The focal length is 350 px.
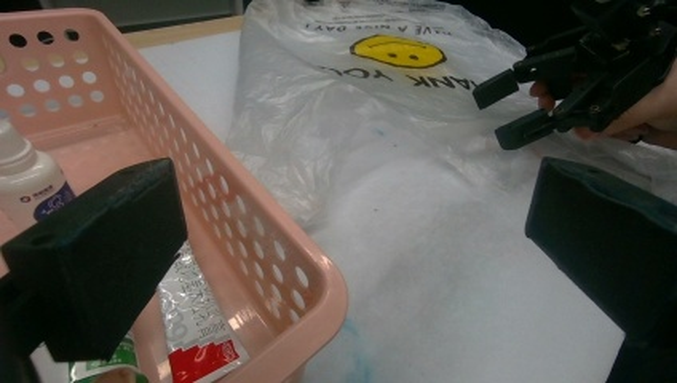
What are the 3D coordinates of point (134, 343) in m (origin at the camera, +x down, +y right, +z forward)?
(0.069, -0.092, 0.155)

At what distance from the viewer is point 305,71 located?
36.2cm

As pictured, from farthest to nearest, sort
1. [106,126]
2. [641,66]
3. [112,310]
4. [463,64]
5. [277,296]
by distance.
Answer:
1. [463,64]
2. [106,126]
3. [641,66]
4. [277,296]
5. [112,310]

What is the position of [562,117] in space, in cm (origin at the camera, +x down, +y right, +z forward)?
(-5.9, 17.5, 26.9)

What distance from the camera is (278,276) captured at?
0.15 meters

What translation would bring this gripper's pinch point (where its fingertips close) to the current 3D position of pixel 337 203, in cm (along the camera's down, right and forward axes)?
(1.3, -0.6, 14.6)

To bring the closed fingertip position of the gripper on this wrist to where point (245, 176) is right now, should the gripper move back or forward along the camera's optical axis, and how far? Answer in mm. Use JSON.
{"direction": "forward", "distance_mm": 37}

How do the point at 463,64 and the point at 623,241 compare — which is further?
the point at 463,64

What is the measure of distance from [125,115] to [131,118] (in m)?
0.02

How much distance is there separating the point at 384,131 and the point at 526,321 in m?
0.18

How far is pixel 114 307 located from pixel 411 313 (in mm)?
169

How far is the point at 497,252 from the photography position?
23.9 centimetres

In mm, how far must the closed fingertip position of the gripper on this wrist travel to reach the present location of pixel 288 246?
41

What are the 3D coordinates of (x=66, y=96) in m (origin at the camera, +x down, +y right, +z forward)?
(-0.073, -0.208, 0.262)

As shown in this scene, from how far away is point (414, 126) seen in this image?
323 millimetres

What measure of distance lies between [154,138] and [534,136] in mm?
295

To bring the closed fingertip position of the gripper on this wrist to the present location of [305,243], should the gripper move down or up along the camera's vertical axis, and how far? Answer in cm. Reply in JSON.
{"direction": "down", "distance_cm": 2.3}

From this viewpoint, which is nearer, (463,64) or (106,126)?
(106,126)

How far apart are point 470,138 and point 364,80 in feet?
0.40

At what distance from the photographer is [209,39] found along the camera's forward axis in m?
0.42

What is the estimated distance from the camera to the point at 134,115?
0.852ft

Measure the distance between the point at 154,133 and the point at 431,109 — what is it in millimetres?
247

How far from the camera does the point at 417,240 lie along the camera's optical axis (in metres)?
0.24

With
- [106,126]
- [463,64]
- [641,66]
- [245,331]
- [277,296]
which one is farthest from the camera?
[463,64]

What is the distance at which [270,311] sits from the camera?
175 mm

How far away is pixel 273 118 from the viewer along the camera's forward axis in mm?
317
